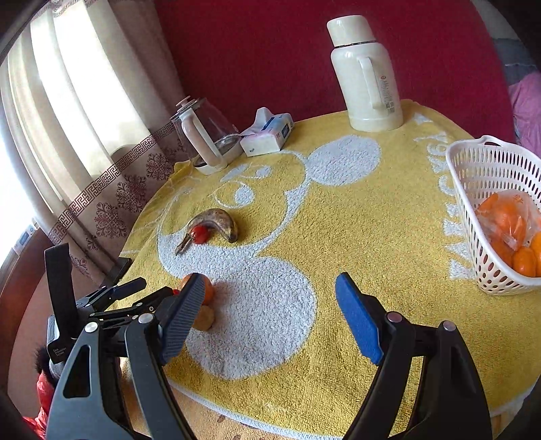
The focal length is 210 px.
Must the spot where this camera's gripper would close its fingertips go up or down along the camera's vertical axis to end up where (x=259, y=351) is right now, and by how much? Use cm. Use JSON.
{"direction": "down", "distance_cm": 7.8}

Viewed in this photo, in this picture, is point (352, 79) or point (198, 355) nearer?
point (198, 355)

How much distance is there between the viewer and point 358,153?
0.301 meters

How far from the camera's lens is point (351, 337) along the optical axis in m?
0.137

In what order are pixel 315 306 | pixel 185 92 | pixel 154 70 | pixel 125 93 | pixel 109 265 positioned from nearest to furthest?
pixel 315 306
pixel 109 265
pixel 125 93
pixel 154 70
pixel 185 92

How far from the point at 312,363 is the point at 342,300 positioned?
74 millimetres

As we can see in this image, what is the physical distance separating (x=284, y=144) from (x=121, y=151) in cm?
70.6

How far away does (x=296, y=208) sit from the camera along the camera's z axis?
279mm

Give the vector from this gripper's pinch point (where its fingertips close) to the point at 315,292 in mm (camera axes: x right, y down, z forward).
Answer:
(43, 29, 53)

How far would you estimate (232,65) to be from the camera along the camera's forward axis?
2.681ft

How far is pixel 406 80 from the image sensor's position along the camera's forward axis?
1.864 ft

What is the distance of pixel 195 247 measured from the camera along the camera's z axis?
31.5 centimetres

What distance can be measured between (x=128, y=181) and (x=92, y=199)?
258 mm

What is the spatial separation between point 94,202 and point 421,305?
2.555 ft

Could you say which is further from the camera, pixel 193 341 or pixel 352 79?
pixel 352 79

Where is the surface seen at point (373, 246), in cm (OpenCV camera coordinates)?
(10.5, 2.4, 18.8)

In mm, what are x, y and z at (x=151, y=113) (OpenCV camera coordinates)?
(-539, -500, 759)

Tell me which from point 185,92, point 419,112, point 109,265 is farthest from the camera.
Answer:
point 185,92

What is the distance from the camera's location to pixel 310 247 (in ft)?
0.732

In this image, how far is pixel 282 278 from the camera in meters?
0.210

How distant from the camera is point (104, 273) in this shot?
500 millimetres

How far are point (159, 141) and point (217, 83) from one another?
44.1 cm

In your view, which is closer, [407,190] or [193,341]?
[193,341]

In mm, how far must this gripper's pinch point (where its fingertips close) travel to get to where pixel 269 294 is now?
81

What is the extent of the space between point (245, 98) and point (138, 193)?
2.244 feet

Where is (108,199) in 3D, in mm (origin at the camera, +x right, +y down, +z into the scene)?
(-557, -79, 566)

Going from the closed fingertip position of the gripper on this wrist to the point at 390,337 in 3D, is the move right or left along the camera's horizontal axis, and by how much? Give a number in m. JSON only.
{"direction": "right", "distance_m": 0.048}
